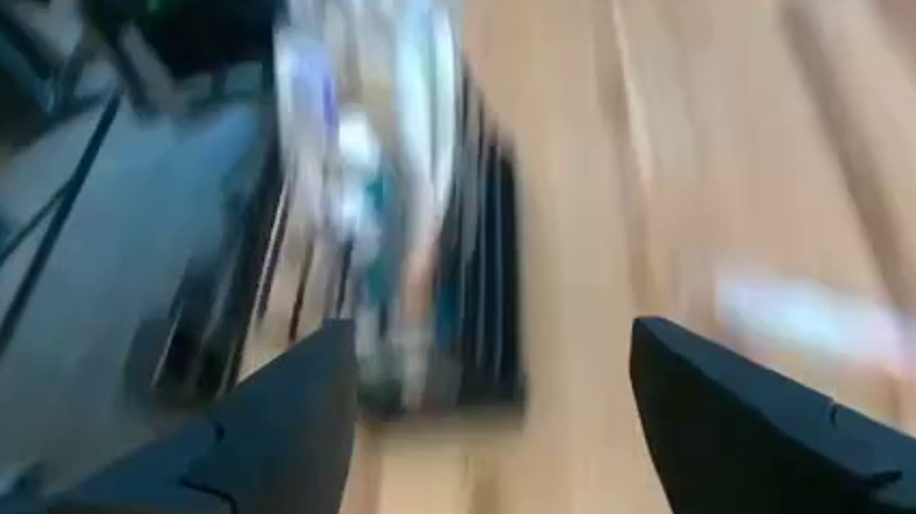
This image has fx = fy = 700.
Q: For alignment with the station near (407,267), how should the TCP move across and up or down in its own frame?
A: 2.2 centimetres left, then 4.4 centimetres down
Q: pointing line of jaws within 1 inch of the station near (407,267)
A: no
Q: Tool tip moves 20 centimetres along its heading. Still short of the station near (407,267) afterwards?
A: no
